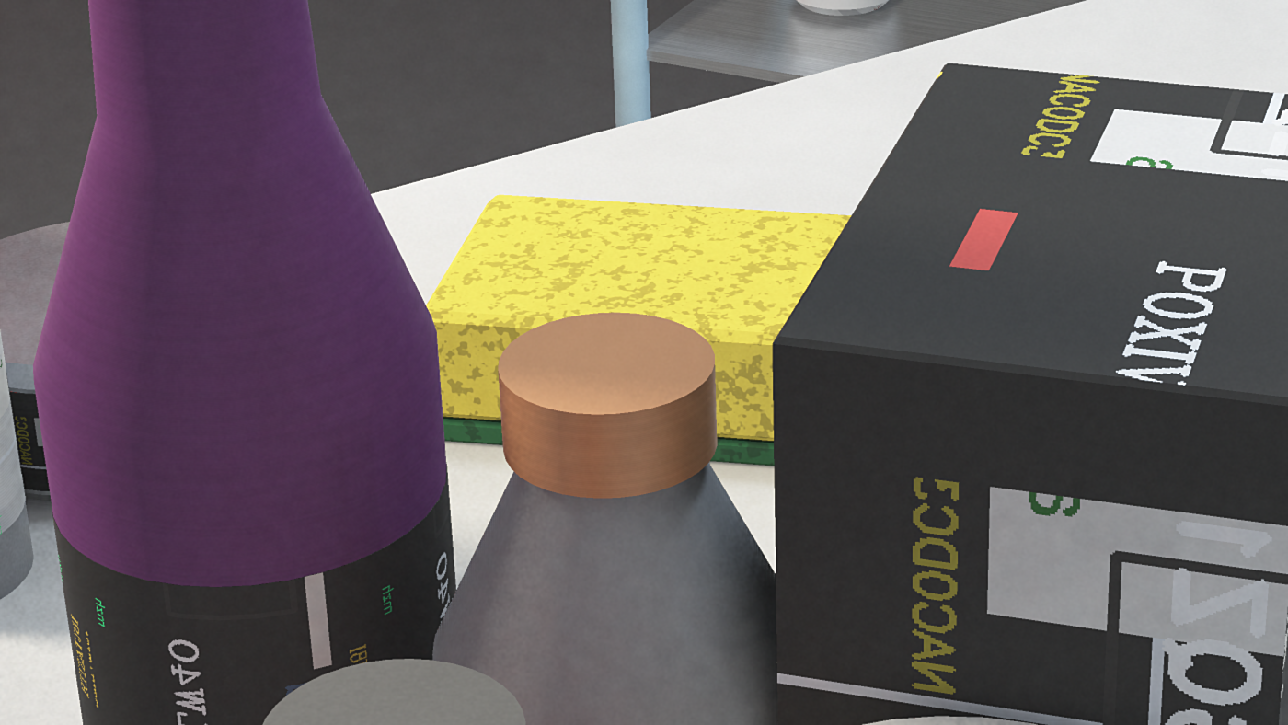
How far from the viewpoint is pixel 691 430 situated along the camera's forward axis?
0.41 metres

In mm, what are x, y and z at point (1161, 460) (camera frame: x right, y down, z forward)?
(65, 12, 384)

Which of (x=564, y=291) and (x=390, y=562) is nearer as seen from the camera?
(x=390, y=562)

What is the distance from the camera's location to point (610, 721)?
41.8 cm

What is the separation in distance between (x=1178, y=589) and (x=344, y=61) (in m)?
2.69

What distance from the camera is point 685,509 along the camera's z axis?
0.42 m

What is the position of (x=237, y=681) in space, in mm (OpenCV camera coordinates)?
(-60, 47, 446)

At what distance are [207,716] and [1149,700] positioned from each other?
0.14 m

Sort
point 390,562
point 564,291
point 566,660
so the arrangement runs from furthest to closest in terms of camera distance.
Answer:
point 564,291
point 390,562
point 566,660

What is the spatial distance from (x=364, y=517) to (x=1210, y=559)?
12.5 centimetres

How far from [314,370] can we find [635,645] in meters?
0.06

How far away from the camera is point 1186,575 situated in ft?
1.28

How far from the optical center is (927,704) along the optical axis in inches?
16.26

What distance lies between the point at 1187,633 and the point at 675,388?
0.247 feet

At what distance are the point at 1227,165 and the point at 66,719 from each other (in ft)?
0.94

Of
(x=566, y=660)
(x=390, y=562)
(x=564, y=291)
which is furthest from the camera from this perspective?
(x=564, y=291)

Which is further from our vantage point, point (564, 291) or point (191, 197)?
point (564, 291)

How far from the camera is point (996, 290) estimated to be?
0.40m

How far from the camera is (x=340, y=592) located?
44.4cm

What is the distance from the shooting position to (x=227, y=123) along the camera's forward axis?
0.42m

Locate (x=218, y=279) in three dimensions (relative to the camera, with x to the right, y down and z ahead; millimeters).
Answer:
(-59, -12, 424)

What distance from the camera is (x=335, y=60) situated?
9.975 ft

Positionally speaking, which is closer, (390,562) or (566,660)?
(566,660)
